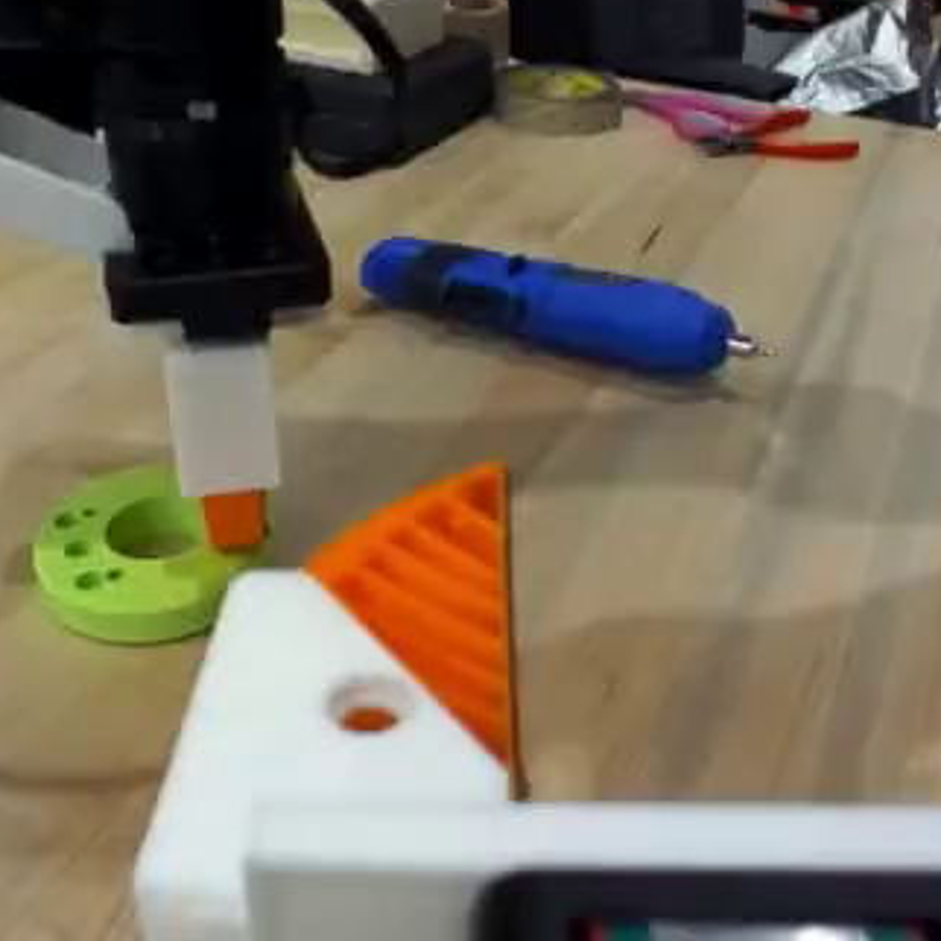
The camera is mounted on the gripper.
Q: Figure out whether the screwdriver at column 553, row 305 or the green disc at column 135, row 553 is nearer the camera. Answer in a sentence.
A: In the comparison between the green disc at column 135, row 553 and the screwdriver at column 553, row 305, the closer to the camera is the green disc.
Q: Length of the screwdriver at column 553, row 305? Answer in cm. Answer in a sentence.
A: The longest measurement of the screwdriver at column 553, row 305 is around 22 cm.
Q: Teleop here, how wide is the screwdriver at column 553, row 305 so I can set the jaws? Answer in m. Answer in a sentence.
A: The width across the screwdriver at column 553, row 305 works out to 0.05 m.
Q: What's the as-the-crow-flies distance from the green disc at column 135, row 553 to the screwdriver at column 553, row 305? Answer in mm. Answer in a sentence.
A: The green disc at column 135, row 553 and the screwdriver at column 553, row 305 sit about 238 mm from each other.
